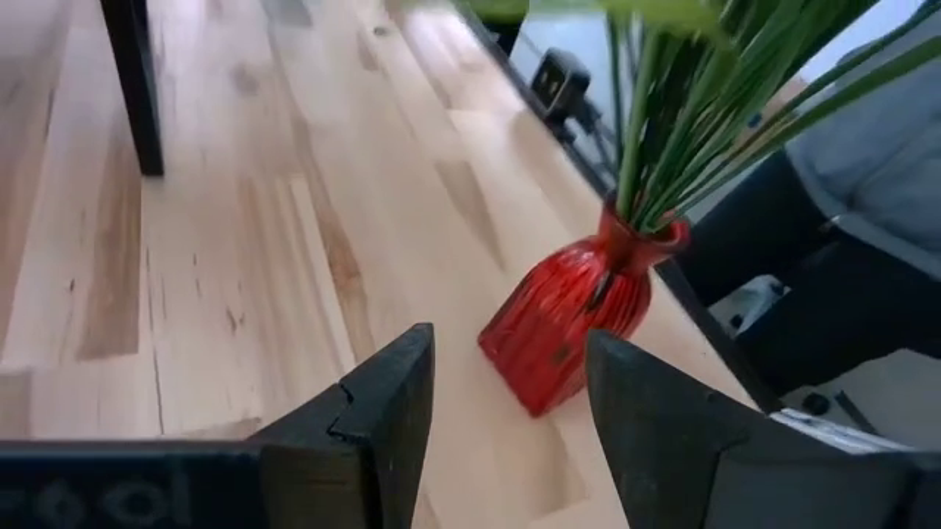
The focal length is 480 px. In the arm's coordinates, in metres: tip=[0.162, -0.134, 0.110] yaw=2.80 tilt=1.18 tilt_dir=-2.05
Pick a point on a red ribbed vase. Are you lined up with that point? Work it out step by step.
Red ribbed vase: at (566, 326)
Spot straight below the gripper: (411, 518)
Error right in the picture ≈ 0.052 m
Error up in the picture ≈ 0.066 m
Picture right, in the arm's axes = (cos(yaw), sin(yaw)) = (cos(2.80), sin(2.80)) = (-0.942, 0.335)
Picture up, in the arm's axes = (-sin(yaw), cos(yaw)) = (-0.335, -0.942)
Move = error right × picture right + error up × picture up = 0.052 × (-0.942, 0.335) + 0.066 × (-0.335, -0.942) = (-0.071, -0.045) m
Goal = tip + move = (0.162, -0.134) + (-0.071, -0.045) = (0.091, -0.179) m
Length of the move = √((-0.071)² + (-0.045)²) = 0.084 m
Lined up (within 0.02 m)? 0.084 ≥ 0.02, so no
